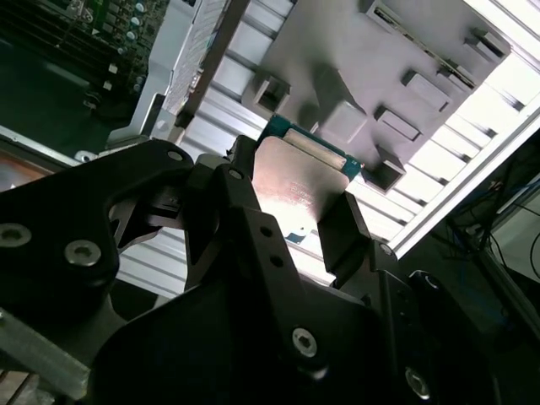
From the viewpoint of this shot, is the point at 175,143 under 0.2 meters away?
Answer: no
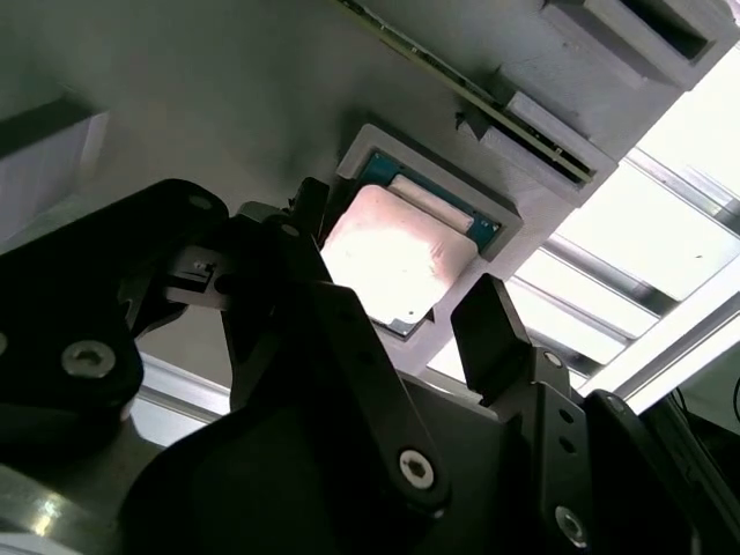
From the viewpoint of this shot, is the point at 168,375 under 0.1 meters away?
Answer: no
